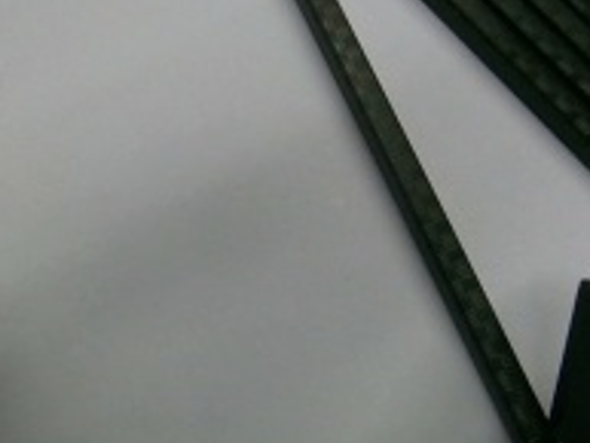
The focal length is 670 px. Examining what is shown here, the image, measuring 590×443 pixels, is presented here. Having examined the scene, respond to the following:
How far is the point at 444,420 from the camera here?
0.349 feet

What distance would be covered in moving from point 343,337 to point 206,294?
0.076ft

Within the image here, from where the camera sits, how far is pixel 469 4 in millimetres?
132

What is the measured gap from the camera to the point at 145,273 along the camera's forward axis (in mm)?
108

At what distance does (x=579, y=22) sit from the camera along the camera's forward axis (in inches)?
5.26

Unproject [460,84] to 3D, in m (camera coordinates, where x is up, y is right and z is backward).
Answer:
(0.025, 0.029, -0.130)

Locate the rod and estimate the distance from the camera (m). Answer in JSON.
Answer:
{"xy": [426, 236], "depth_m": 0.116}

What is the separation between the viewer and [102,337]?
10.3 cm

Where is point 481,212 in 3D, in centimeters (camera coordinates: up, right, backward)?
(0.1, 3.1, -12.0)

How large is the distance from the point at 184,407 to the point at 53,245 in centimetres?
3.5

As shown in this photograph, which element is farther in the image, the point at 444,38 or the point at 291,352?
the point at 444,38

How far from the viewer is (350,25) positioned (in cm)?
13.1

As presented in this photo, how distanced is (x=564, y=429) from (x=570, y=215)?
0.038 m

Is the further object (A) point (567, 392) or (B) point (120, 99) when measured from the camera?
(B) point (120, 99)

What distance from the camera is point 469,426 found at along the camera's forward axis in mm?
107

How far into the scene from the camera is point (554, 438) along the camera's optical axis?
4.15 inches

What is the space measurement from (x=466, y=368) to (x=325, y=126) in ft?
0.155
